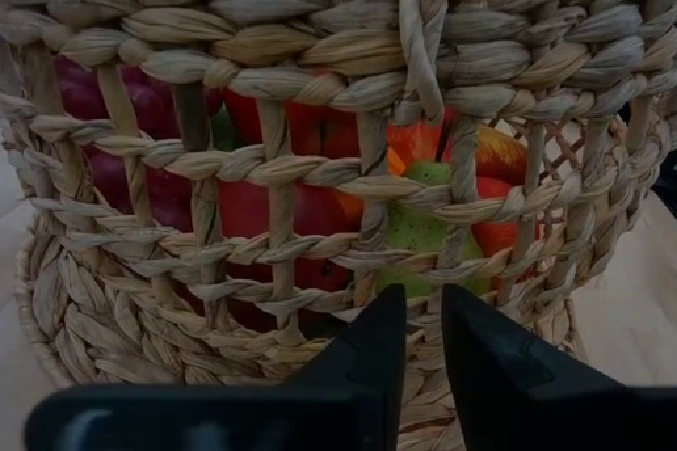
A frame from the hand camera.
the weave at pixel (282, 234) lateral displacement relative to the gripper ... 0.034 metres left
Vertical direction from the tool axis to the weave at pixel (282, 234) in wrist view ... Up
